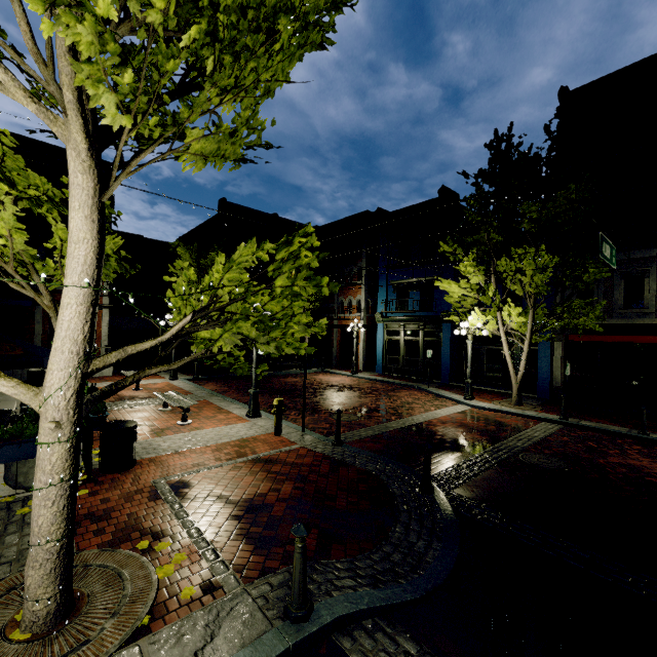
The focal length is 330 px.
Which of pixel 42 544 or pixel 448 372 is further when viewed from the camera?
pixel 448 372

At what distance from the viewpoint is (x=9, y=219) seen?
116 inches

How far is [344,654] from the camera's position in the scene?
9.89 ft

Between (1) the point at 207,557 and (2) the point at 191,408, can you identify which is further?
(2) the point at 191,408

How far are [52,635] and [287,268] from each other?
12.9 ft

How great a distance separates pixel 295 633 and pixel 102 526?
3279mm

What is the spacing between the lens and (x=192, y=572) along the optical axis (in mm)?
3799

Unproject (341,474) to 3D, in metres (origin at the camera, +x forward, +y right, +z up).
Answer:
(6.68, 0.26, -2.97)

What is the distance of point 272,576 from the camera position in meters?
3.74

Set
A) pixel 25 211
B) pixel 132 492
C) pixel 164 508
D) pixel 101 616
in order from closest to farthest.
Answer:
pixel 101 616, pixel 164 508, pixel 132 492, pixel 25 211

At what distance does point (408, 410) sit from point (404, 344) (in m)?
9.43

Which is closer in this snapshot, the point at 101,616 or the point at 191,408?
the point at 101,616

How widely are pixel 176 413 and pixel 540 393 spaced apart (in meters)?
15.7

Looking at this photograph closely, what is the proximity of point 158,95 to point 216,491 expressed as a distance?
221 inches

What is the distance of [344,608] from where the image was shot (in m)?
3.33

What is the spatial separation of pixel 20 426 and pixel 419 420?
10.1 m

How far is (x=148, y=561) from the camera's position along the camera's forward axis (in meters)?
3.91

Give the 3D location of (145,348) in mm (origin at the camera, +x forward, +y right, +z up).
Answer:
(3062, -1708, -187)

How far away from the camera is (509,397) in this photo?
15.4 metres

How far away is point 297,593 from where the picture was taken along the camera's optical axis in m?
3.20

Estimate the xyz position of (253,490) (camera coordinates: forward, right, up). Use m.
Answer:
(5.74, -1.32, -2.83)

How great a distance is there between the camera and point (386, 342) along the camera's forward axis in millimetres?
22844

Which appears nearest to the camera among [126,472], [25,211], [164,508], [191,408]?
[164,508]
